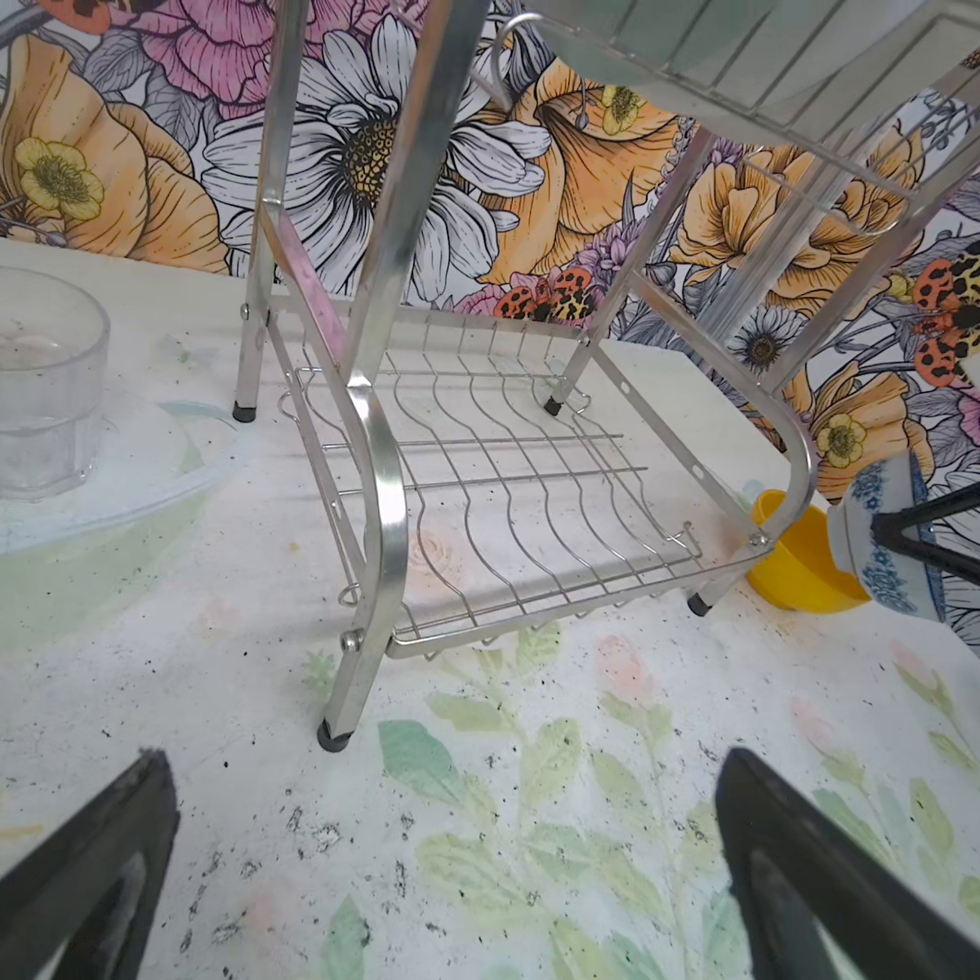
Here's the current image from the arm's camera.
is the rack leg @ column 265, row 287 within 0.17 m of the gripper fingertips, measured straight-line? -> no
Vertical direction only, in the image: which way is the yellow bowl @ column 798, row 580 from the rack leg @ column 265, row 287, up or down? -> down
Where is the rack leg @ column 265, row 287 relative to the yellow bowl @ column 798, row 580 in the image, left or right? -> left
